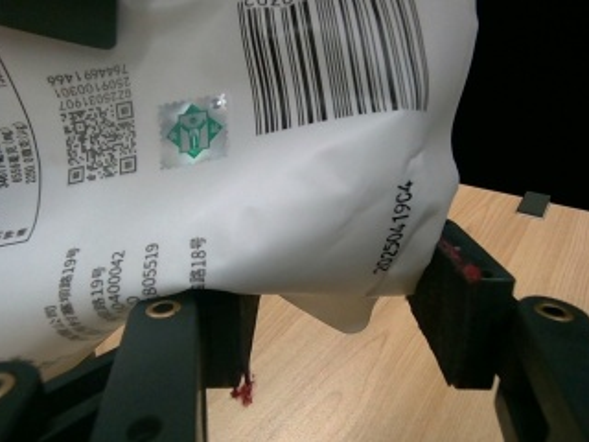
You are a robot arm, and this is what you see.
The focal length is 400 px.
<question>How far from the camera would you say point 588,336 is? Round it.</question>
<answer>6 centimeters</answer>
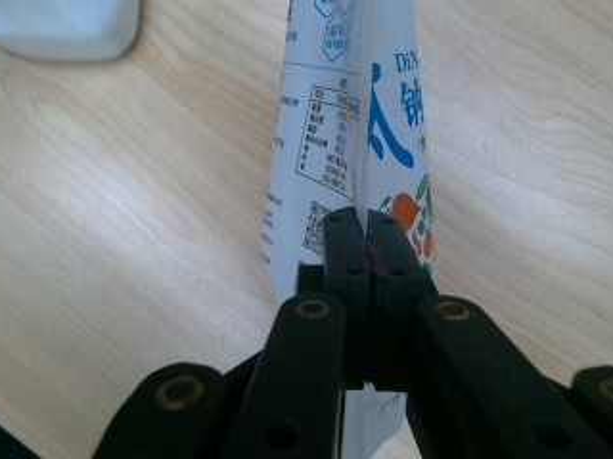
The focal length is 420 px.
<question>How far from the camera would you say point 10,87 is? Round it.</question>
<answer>21 centimeters</answer>
